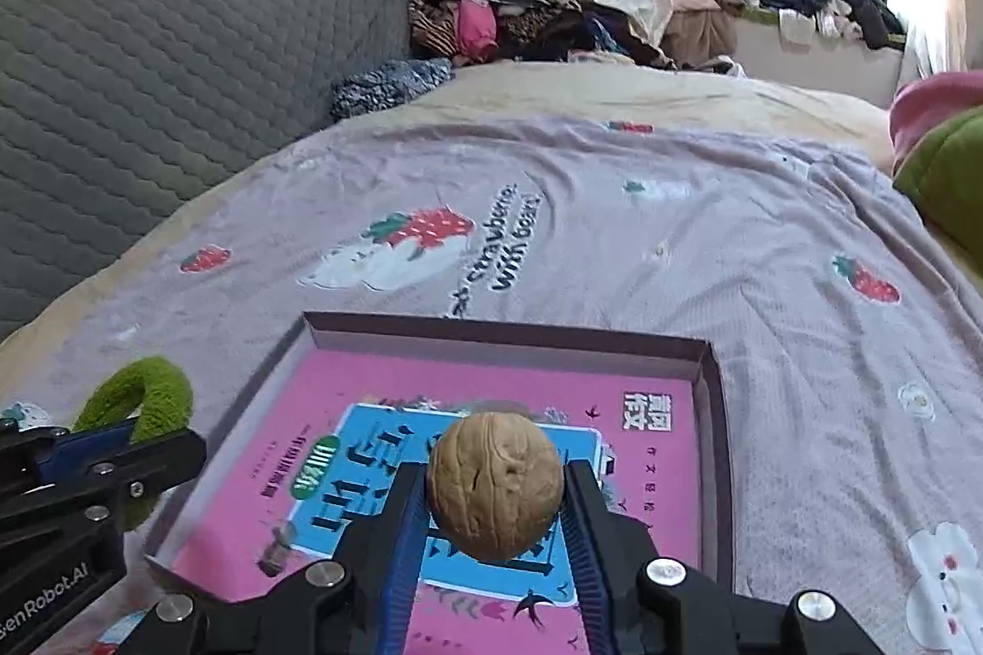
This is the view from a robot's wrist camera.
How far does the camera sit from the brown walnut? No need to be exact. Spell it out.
Eleven centimetres.
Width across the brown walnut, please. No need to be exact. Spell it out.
Three centimetres.
